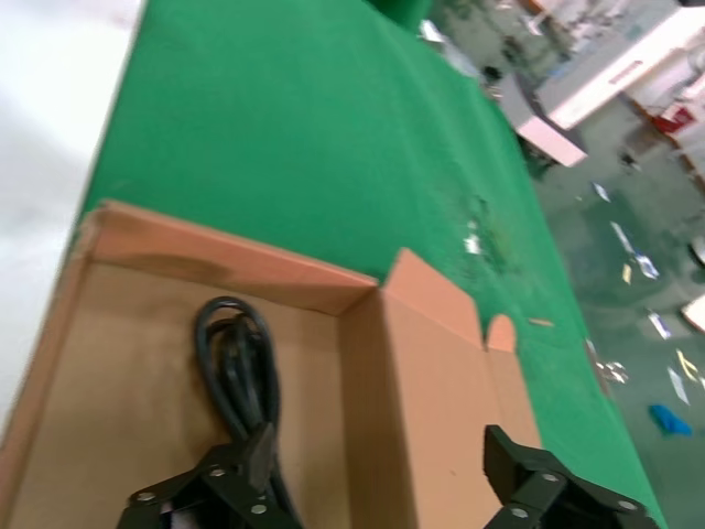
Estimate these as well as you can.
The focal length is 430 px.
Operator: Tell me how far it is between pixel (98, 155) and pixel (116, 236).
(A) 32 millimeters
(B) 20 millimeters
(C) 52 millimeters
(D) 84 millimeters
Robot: D
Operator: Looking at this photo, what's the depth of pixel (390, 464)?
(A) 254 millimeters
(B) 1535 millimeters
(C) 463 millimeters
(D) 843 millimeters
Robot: A
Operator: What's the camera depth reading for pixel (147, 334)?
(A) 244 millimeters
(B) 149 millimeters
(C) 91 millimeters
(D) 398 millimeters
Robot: A
